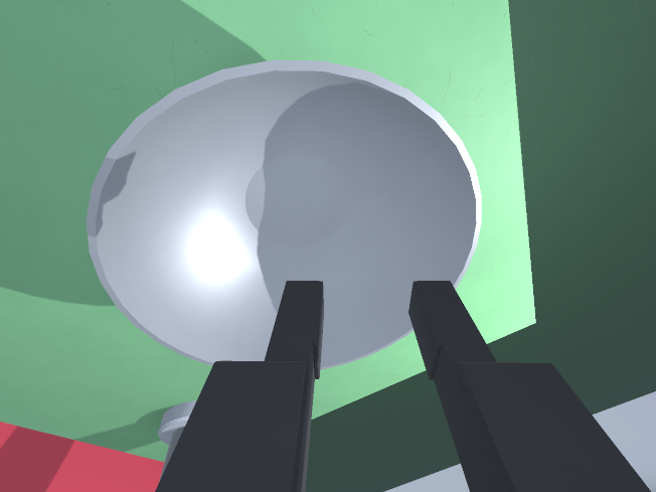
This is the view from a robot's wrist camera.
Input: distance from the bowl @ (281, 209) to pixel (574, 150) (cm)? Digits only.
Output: 131.5
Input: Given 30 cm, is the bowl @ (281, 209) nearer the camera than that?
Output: yes
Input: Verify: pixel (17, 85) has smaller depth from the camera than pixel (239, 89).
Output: no
